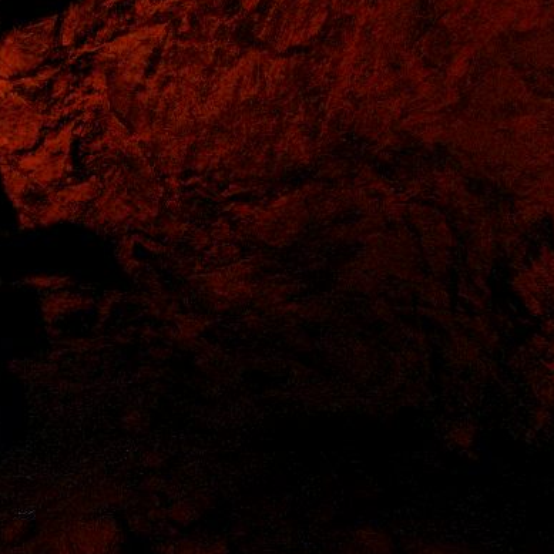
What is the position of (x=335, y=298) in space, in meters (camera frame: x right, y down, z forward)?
(0.29, 0.11, 2.42)

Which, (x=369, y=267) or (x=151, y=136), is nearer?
(x=151, y=136)

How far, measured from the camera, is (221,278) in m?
2.33

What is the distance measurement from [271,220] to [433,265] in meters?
0.82

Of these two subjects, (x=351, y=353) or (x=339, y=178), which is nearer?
(x=339, y=178)

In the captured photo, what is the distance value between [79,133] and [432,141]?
1646 mm

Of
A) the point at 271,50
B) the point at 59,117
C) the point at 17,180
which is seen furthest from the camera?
the point at 17,180

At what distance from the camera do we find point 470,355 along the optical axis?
7.73 feet

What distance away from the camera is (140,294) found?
255 cm

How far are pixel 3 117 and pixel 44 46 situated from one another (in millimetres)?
421

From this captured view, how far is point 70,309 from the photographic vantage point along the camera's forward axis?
2.47m

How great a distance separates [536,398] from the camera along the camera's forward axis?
227 centimetres

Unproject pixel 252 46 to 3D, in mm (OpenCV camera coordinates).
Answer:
(-114, -957, 1928)

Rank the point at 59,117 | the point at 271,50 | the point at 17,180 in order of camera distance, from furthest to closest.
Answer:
the point at 17,180
the point at 59,117
the point at 271,50

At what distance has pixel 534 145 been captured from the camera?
2.09 metres

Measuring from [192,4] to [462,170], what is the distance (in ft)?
4.51

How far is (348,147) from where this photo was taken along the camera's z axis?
2138 mm

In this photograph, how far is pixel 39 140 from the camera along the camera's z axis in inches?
82.9

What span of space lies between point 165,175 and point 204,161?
0.20 m

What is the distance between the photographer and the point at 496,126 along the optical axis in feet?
6.89

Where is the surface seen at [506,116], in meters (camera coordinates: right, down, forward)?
(0.94, -0.67, 2.09)

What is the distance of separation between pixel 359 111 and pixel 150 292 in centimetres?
144
